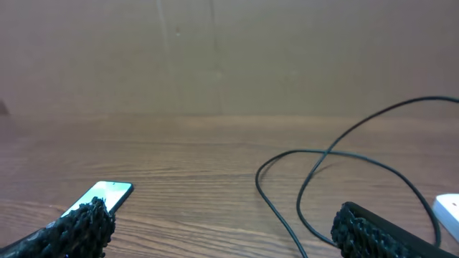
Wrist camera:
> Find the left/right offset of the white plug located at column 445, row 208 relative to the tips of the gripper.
It's 10.2 in right.
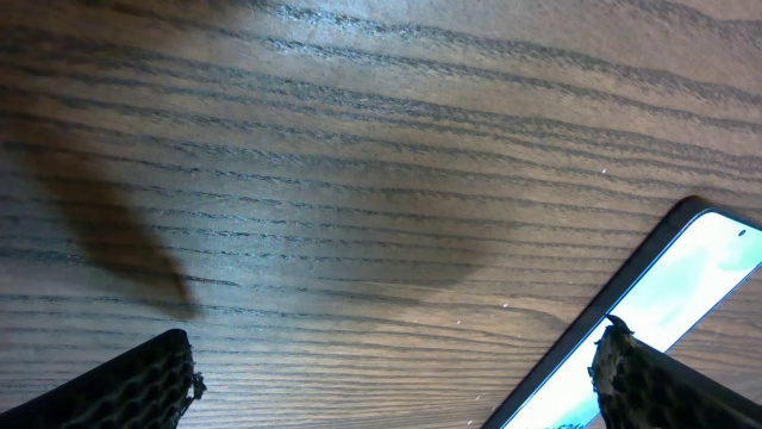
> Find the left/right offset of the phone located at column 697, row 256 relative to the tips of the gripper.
It's 5.1 in right.
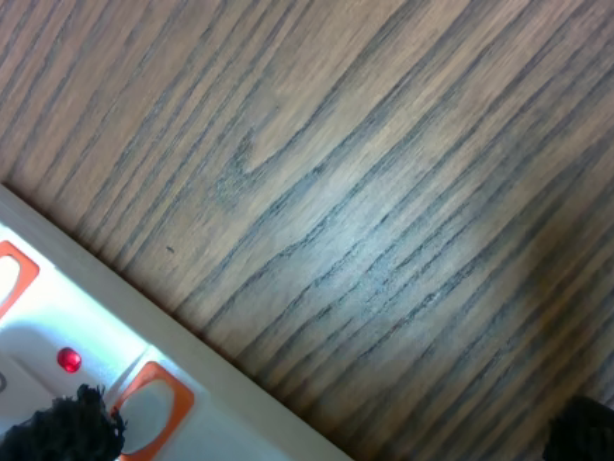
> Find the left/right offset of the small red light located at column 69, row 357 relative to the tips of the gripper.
It's 2.6 in left.
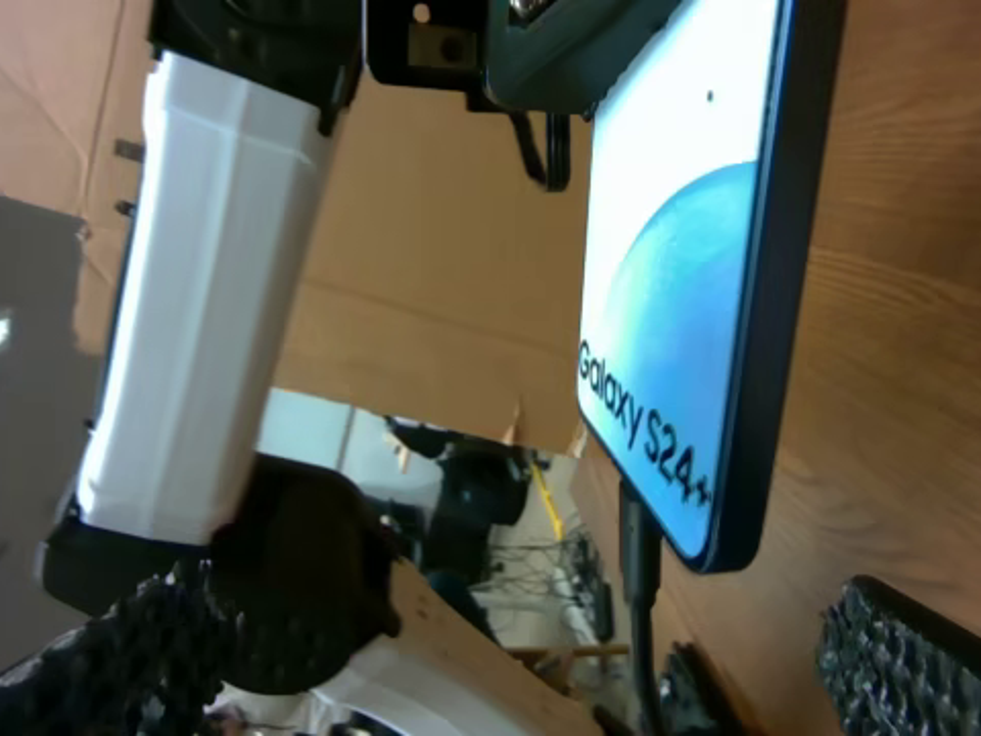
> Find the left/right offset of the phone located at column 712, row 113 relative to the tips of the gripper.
It's 0.9 in right.
